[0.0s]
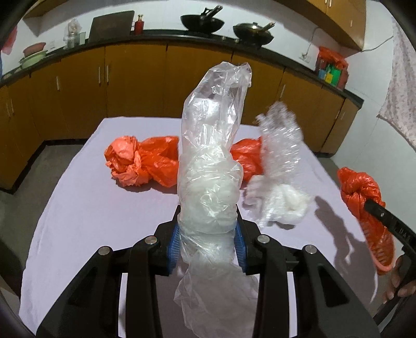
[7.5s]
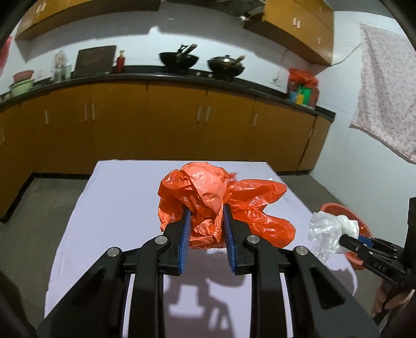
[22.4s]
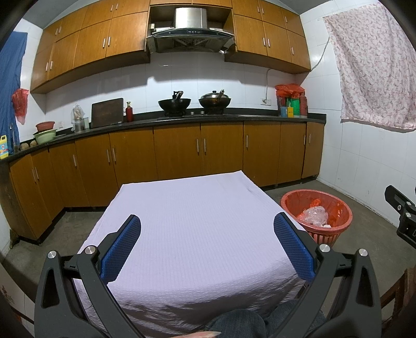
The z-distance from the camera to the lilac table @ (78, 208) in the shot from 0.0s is 16.5 cm.
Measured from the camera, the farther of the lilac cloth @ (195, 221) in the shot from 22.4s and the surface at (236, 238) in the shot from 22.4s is the lilac cloth @ (195, 221) in the shot from 22.4s.
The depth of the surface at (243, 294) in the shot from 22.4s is 23.1 cm.
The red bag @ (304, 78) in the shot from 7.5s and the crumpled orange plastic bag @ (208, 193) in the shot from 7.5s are 201.3 cm apart.
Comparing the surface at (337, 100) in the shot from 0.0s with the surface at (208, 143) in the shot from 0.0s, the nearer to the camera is the surface at (208, 143) in the shot from 0.0s.
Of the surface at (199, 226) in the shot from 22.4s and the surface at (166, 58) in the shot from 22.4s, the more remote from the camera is the surface at (166, 58) in the shot from 22.4s.
